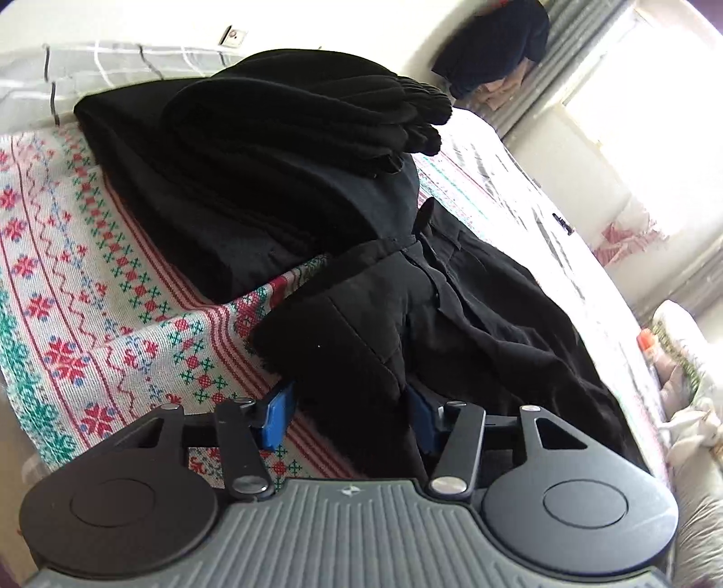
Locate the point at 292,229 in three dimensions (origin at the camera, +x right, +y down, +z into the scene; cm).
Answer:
(-3.5, -4.9, 20.4)

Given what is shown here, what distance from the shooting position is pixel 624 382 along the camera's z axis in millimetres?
516

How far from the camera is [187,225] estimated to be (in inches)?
6.53

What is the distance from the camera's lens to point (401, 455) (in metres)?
0.144

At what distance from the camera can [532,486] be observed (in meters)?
0.055

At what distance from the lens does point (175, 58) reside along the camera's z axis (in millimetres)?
311

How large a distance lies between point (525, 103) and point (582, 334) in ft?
7.189

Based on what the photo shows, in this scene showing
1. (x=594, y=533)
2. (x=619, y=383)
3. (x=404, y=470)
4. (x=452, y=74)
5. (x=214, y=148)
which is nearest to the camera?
(x=594, y=533)

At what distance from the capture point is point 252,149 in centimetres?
18.9

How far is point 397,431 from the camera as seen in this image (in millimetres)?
145

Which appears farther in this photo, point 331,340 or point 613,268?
point 613,268

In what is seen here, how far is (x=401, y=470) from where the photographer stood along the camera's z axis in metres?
0.145

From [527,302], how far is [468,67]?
7.436 ft

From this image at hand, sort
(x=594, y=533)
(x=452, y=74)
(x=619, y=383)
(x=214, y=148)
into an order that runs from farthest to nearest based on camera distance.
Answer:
(x=452, y=74), (x=619, y=383), (x=214, y=148), (x=594, y=533)

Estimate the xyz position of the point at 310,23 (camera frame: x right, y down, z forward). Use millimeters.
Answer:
(-168, -1216, 1064)

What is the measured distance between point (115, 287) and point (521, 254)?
53.4 cm

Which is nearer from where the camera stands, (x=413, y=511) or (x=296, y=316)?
(x=413, y=511)

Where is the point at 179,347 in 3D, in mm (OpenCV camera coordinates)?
(-83, 18, 151)

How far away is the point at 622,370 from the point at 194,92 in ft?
2.696

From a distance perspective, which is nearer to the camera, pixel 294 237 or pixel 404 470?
pixel 404 470

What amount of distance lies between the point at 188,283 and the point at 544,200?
1364 mm

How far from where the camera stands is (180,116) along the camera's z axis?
0.586ft

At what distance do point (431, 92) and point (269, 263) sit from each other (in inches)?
8.33
